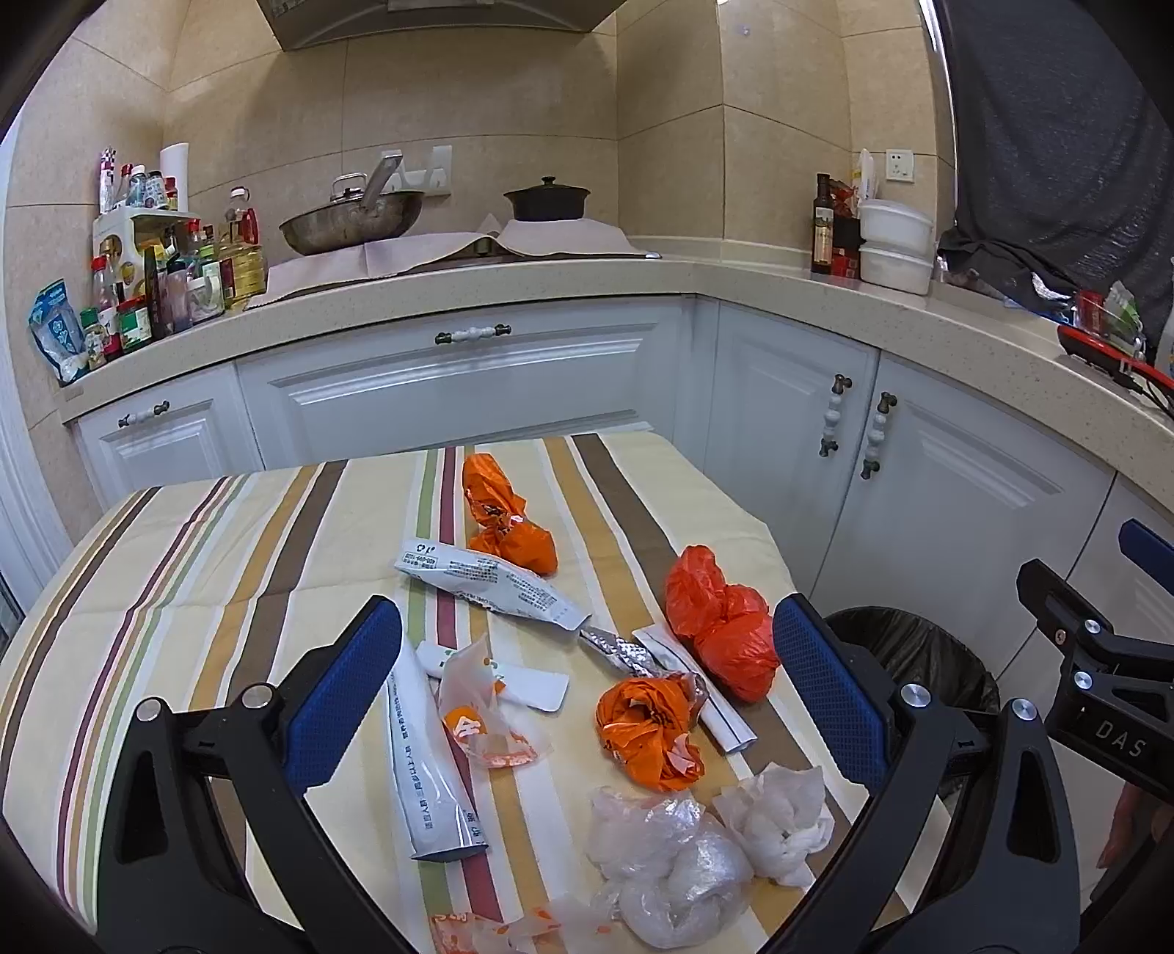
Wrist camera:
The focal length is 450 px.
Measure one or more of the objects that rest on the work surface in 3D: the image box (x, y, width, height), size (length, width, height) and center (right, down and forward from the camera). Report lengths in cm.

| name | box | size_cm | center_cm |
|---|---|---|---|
| clear plastic bag | [439, 637, 110, 131] | [5.2, 3.9, 4.5] | [-4.6, 11.0, 18.7] |
| orange plastic bag | [596, 674, 108, 118] | [4.5, 4.2, 4.0] | [2.8, 11.9, 17.6] |
| red plastic bag | [666, 546, 60, 92] | [4.8, 3.1, 4.4] | [6.1, 7.3, 25.1] |
| white plastic packet | [395, 538, 194, 93] | [12.8, 2.3, 3.2] | [-6.2, 7.1, 26.9] |

